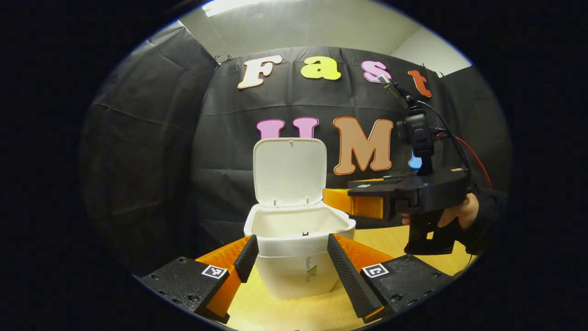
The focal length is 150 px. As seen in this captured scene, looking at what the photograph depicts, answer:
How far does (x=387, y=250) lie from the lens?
37.2 cm

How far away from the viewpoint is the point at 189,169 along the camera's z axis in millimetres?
719

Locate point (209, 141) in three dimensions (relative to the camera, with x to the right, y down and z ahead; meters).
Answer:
(-0.498, -0.168, 0.738)

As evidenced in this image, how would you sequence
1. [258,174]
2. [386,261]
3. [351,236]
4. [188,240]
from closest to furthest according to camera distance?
[386,261], [351,236], [258,174], [188,240]

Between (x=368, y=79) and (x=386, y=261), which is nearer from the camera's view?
(x=386, y=261)

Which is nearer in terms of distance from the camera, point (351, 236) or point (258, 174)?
point (351, 236)

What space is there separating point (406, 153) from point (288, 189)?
0.672m

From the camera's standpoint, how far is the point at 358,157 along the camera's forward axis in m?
0.648

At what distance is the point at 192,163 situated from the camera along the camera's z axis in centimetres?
74.2

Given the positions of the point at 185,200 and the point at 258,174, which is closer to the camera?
the point at 258,174

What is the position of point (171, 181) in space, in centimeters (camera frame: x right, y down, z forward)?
(-64.7, 8.6, 55.7)

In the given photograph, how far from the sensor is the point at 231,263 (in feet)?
0.263

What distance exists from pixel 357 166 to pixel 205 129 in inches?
35.06

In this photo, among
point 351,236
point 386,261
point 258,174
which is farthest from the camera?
point 258,174

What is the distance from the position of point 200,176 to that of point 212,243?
0.536 metres

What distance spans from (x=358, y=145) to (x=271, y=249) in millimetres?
615

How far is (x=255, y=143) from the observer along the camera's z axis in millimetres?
718

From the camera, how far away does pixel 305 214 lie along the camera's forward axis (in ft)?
1.233

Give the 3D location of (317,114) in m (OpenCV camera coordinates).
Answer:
(0.116, -0.291, 0.664)

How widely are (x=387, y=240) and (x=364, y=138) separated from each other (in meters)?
0.541

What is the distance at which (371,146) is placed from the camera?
63.1 cm

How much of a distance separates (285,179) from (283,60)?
860 mm

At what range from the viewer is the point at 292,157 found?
36.0cm
